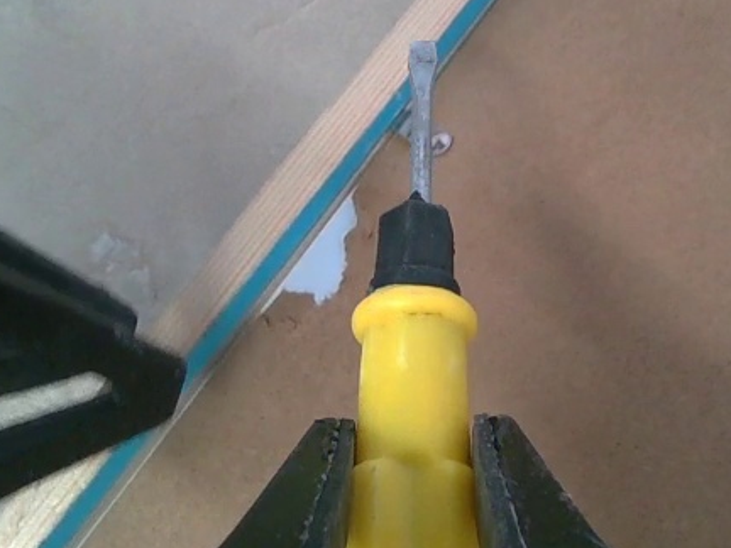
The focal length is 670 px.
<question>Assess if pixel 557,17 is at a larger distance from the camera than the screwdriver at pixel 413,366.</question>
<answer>yes</answer>
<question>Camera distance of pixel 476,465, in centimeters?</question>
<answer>8.3 centimeters.</answer>
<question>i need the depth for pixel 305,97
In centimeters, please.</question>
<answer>The depth is 20.8 centimeters.</answer>
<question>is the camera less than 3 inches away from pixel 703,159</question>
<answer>no</answer>
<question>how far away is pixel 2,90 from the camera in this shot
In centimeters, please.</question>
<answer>25.2 centimeters from the camera.</answer>
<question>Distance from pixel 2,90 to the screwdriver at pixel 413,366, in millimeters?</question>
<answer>Estimated: 230 millimeters.</answer>
